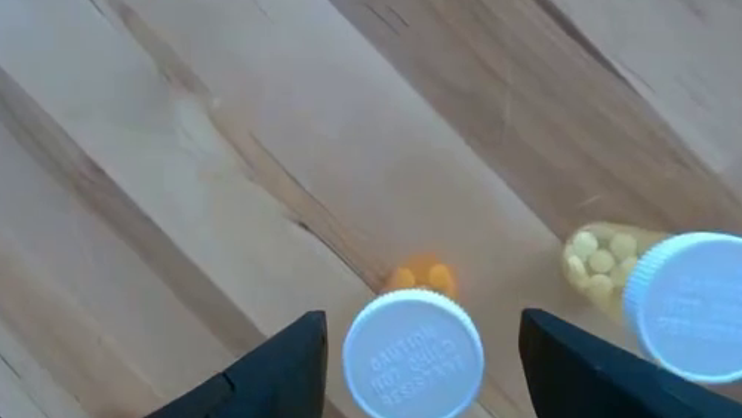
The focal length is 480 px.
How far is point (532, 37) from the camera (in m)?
0.139
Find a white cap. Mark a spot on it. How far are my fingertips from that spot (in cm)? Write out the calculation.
Where the fingertips would meet: pixel (431, 328), depth ≈ 10.9 cm
White cap: pixel (413, 356), depth ≈ 8.8 cm
Forward = object depth - fingertip depth = 8.8 - 10.9 = -2.1 cm
Right of the fingertips ≈ -0.5 cm
Down from the fingertips ≈ 0.2 cm
Straight-line distance = √(forward² + right² + down²) = √((-2.1)² + (-0.5)² + 0.2²) = 2.2 cm
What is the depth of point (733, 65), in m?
0.135
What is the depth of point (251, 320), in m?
0.159
